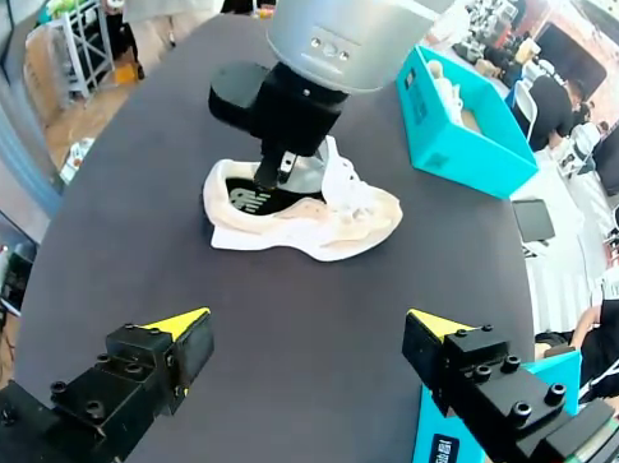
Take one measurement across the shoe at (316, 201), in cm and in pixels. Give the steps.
Real size ≈ 22.6 cm
Edge pixels: (212, 225), (377, 188)
Size in the image = sqrt((377 - 212)^2 + (225 - 188)^2) = 169 px
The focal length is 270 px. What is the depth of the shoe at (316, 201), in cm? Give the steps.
Distance = focal length * real size / size in the image = 270 * 22.6 / 169 = 36.1 cm
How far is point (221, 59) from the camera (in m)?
0.58
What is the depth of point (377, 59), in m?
0.13
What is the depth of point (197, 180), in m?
0.40
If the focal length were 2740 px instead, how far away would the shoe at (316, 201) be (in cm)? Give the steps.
Distance = focal length * real size / size in the image = 2740 * 22.6 / 169 = 366.4 cm
